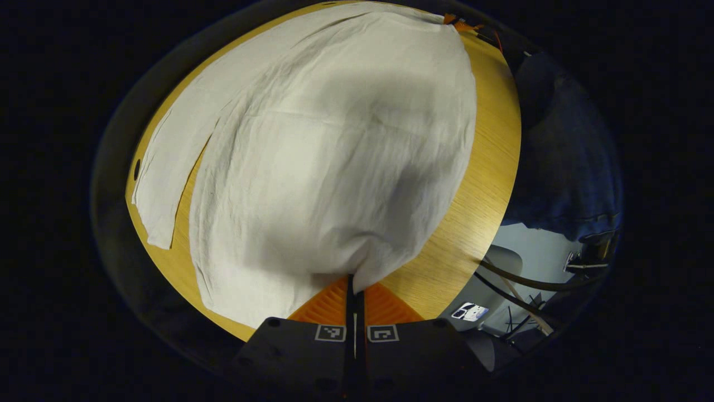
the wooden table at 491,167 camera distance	12 centimetres.
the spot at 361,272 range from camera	13 centimetres.
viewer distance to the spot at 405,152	13 centimetres.
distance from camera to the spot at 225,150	13 centimetres.
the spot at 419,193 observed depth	13 centimetres.
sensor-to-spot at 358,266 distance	13 centimetres.
